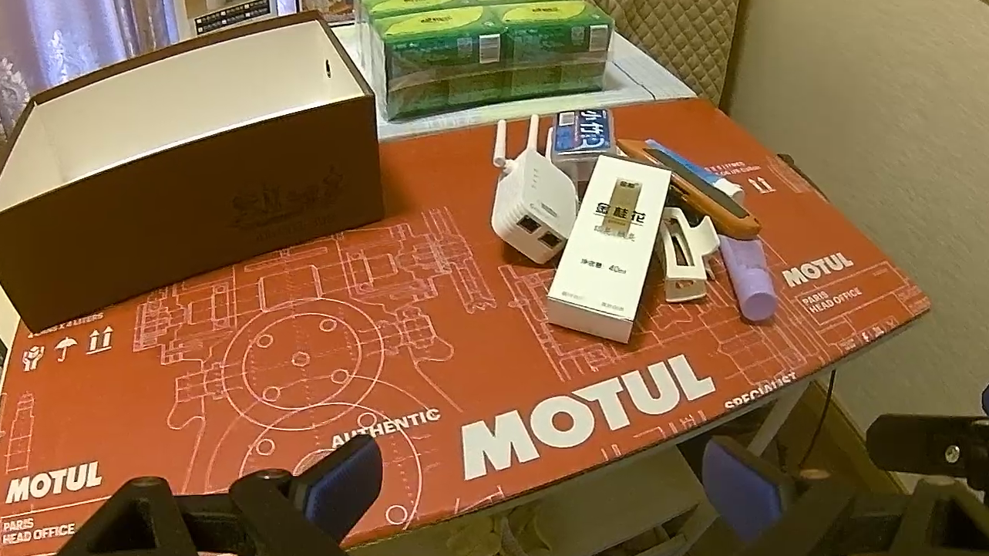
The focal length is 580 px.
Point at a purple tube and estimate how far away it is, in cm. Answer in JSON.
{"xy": [750, 281], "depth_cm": 41.6}
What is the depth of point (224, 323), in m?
0.377
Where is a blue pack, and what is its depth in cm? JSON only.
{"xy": [584, 130], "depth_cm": 49.5}
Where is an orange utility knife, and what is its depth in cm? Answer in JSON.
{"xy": [708, 192], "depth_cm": 48.1}
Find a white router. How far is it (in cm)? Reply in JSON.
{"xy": [530, 207], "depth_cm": 41.3}
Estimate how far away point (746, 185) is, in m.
0.558
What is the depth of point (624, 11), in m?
0.979
